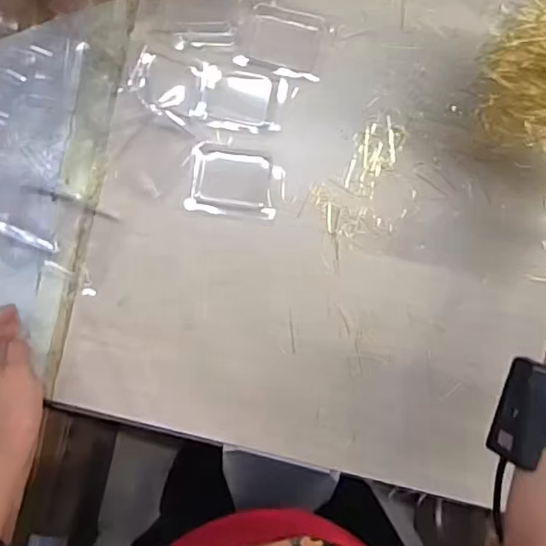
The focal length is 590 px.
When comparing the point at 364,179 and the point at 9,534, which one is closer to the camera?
the point at 9,534

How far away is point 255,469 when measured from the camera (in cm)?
69.5

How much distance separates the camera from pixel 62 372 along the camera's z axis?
2.025 ft

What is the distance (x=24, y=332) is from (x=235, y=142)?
0.29 m

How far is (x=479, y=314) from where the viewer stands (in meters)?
0.61

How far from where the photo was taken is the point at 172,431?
0.62m

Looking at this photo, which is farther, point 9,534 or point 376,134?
point 376,134

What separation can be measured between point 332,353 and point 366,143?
21.3cm

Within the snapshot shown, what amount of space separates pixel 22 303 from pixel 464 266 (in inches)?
17.99

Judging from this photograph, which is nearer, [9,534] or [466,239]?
[9,534]

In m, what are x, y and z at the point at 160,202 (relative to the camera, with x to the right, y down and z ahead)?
(-0.116, -0.076, 0.593)

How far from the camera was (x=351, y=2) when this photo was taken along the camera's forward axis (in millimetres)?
572

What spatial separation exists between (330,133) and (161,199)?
0.605ft

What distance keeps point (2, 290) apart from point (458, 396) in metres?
0.47

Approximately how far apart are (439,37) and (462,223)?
0.19 meters

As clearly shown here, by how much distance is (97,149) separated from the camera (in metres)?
0.60

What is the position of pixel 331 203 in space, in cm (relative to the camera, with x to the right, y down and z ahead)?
(5.9, -7.4, 59.6)

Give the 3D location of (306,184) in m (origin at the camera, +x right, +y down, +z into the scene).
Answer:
(0.033, -0.093, 0.593)

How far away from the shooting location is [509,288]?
0.60 metres

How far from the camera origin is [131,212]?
1.960 feet

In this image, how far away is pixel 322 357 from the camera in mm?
611
